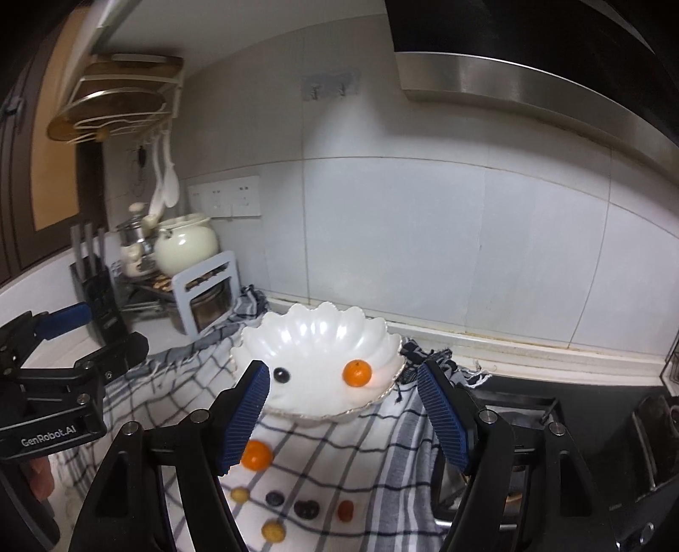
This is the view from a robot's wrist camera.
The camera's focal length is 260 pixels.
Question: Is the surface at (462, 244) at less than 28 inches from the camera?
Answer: yes

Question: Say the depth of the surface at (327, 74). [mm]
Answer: about 356 millimeters

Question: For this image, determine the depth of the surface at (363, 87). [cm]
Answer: about 35.2 centimeters

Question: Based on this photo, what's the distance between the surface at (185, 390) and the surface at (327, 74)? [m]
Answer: about 0.632 meters

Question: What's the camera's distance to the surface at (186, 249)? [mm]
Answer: about 480 millimeters

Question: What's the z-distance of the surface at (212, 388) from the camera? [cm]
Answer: about 39.6 centimeters

